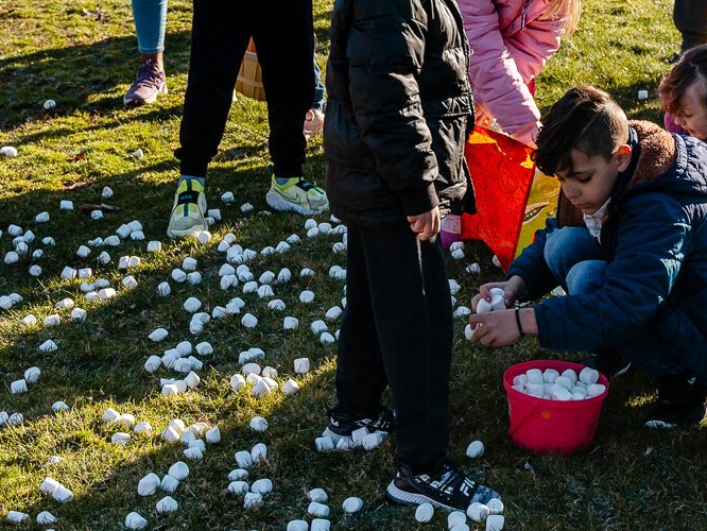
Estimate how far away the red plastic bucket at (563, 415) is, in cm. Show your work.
Edge pixels: (503, 388), (607, 388)
Actual size: about 31.7 cm
Apparent size = 607 - 503 = 104 px
Focal length: about 1240 px
Distance from the camera = focal length * actual size / apparent size = 1240 * 31.7 / 104 = 378.0 cm
